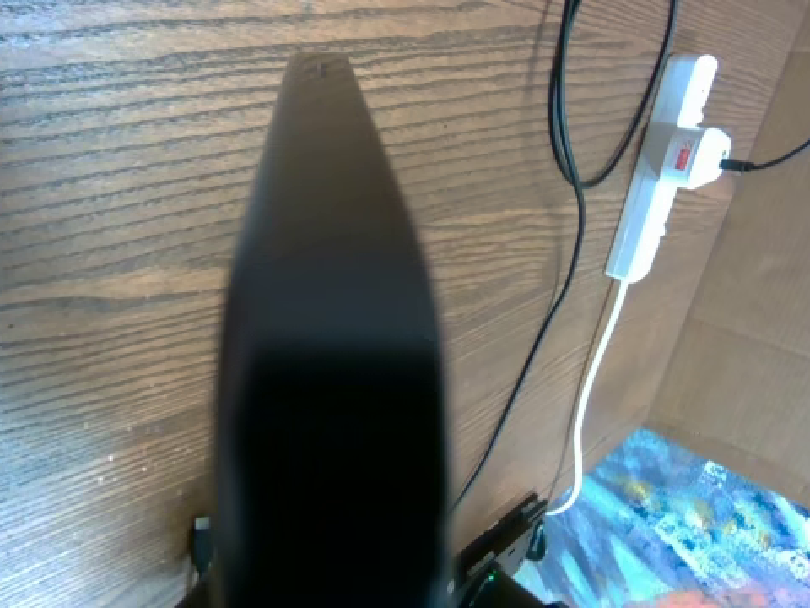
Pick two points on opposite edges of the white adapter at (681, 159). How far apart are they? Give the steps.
Actual size ≈ 19.3 cm
Edges: (650, 267), (712, 58)
Apparent size = √((712 - 650)² + (267 - 58)²) = 218 px
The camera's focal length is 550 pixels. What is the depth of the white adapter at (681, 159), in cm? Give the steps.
Distance from the camera = focal length · actual size / apparent size = 550 · 19.3 / 218 = 48.7 cm
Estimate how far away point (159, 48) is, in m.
0.189
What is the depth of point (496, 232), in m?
0.381
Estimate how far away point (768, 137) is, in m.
0.743
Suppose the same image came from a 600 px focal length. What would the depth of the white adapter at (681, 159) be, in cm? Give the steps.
Distance from the camera = focal length · actual size / apparent size = 600 · 19.3 / 218 = 53.1 cm
